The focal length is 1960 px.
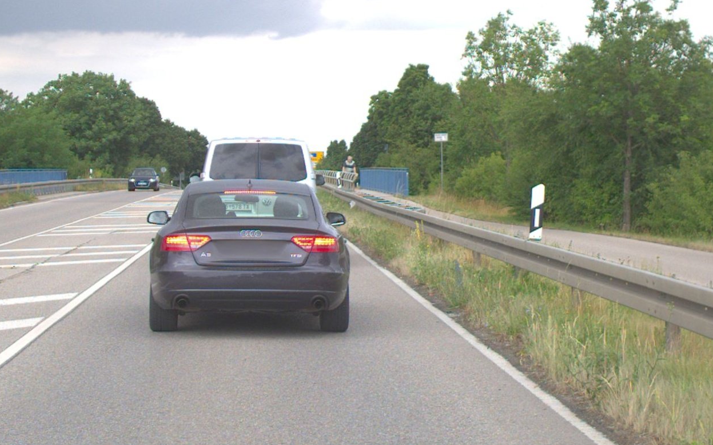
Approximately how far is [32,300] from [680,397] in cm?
1133

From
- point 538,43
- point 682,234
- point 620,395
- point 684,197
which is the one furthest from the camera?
point 538,43

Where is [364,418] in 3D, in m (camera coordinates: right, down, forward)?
(0.05, 1.18, 11.91)

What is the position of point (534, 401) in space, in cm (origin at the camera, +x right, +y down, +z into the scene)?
(116, 116, 1280)

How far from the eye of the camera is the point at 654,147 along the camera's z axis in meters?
48.5

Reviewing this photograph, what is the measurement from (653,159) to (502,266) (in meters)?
25.5

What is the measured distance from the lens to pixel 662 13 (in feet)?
155

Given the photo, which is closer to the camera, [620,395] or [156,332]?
[620,395]

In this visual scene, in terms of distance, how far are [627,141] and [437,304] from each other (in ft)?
95.4

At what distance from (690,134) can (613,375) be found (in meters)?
37.6

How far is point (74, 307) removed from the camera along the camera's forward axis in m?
20.5

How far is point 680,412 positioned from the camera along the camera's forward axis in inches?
438

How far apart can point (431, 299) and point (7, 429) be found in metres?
11.5

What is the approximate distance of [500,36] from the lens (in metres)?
62.0

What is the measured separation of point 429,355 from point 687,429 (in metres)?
5.56

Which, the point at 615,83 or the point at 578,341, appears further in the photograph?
the point at 615,83

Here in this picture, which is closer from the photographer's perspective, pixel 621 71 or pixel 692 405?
pixel 692 405

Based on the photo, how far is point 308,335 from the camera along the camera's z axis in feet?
57.5

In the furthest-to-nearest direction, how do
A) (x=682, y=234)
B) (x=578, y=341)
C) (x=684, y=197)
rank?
(x=684, y=197), (x=682, y=234), (x=578, y=341)

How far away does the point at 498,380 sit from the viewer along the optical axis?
13987mm

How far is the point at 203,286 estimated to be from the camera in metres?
16.9

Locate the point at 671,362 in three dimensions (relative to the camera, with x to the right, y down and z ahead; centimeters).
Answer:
(200, 88, 1252)

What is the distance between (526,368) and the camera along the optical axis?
14890 mm
